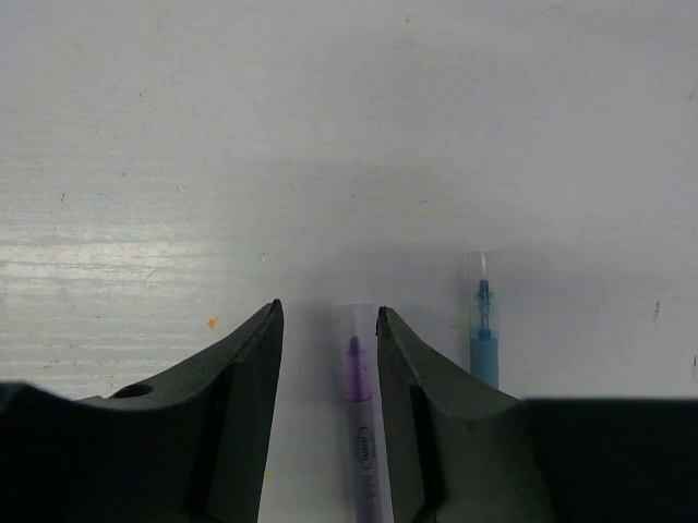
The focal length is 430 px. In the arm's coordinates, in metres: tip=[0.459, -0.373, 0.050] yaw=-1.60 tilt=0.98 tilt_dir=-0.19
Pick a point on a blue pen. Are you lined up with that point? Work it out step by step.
Blue pen: at (483, 311)
Going straight down, the gripper lands at: (316, 312)
Error right in the picture ≈ 0.075 m
Error up in the picture ≈ 0.001 m
Picture right, in the arm's axes = (cos(yaw), sin(yaw)) = (cos(-1.60), sin(-1.60)) = (-0.029, -1.000)
Picture up, in the arm's axes = (-sin(yaw), cos(yaw)) = (1.000, -0.029)
Move = error right × picture right + error up × picture up = 0.075 × (-0.029, -1.000) + 0.001 × (1.000, -0.029) = (-0.001, -0.075) m
Goal = tip + move = (0.459, -0.373) + (-0.001, -0.075) = (0.458, -0.448) m
Length of the move = √((-0.001)² + (-0.075)²) = 0.075 m
Lined up (within 0.02 m)? 0.075 ≥ 0.02, so no
